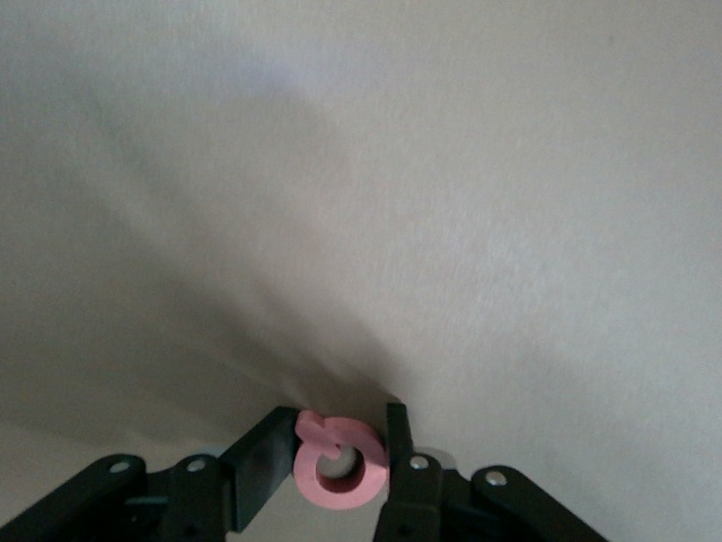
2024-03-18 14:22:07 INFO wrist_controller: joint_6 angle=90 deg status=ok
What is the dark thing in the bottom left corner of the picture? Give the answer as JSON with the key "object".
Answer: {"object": "black gripper finger"}
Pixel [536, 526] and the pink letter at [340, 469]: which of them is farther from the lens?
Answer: pink letter at [340, 469]
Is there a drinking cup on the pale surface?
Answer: No, there's no cup.
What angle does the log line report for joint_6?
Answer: The log line reports an angle of 90 degrees for joint_6.
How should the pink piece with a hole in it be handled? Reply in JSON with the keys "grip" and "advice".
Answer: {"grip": "gentle but steady", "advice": "Hold it by its outer sides and avoid squeezing hard enough to bend it."}
